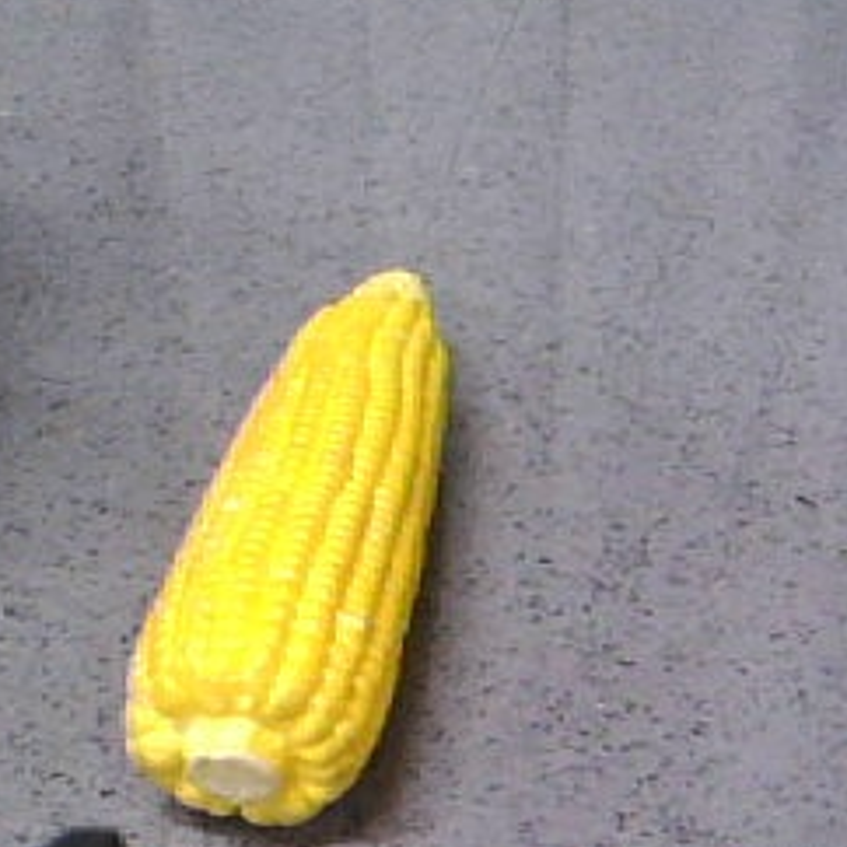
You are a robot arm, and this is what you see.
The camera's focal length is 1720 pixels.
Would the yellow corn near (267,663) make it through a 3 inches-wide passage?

yes

